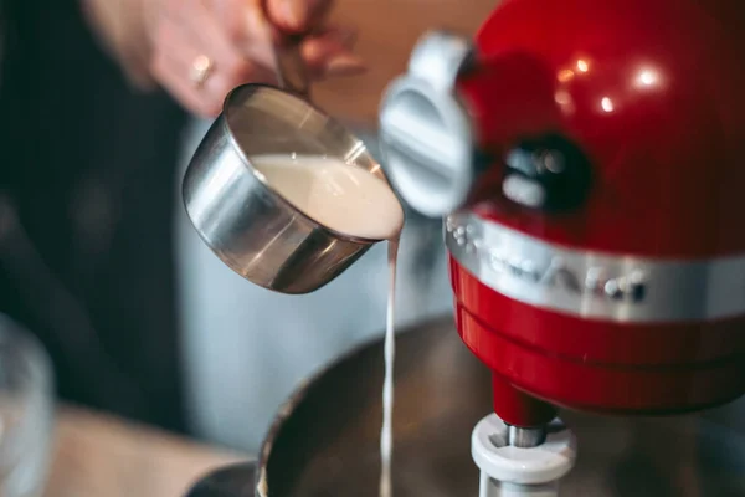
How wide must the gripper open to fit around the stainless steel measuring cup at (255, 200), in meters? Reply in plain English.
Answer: Side to side, the width of the stainless steel measuring cup at (255, 200) is about 0.078 m.
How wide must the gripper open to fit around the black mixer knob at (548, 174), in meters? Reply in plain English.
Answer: Side to side, the width of the black mixer knob at (548, 174) is about 0.027 m.
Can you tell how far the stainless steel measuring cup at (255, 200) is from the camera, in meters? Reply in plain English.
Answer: Looking through the camera, the stainless steel measuring cup at (255, 200) is about 0.485 m away.
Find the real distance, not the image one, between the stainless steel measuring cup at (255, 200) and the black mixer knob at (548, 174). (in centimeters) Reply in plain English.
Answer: distance from the stainless steel measuring cup at (255, 200) to the black mixer knob at (548, 174) is roughly 12.0 cm
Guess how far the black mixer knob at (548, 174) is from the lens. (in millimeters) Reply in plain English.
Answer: The distance between the lens and the black mixer knob at (548, 174) is 414 mm.
